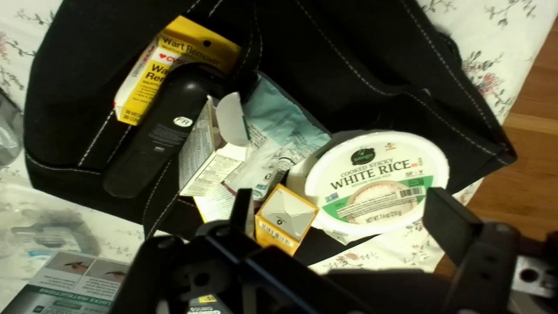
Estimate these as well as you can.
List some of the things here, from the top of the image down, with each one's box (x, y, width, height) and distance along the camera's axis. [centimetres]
black fabric bag: [24, 0, 492, 239], 30.2 cm
yellow wart remover box: [114, 16, 126, 110], 26.6 cm
teal plastic packet: [225, 73, 106, 128], 26.7 cm
clear plastic packaging: [0, 92, 23, 76], 43.8 cm
clear plastic packaging: [0, 184, 100, 74], 52.5 cm

